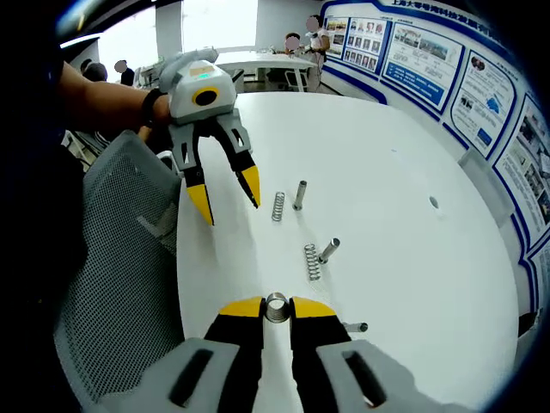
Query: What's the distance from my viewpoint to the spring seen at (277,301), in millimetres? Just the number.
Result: 113
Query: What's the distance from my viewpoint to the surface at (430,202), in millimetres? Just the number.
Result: 354
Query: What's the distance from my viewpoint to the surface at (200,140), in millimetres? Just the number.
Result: 415
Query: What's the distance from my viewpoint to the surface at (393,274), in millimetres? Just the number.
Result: 244
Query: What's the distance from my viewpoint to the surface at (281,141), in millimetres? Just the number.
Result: 423
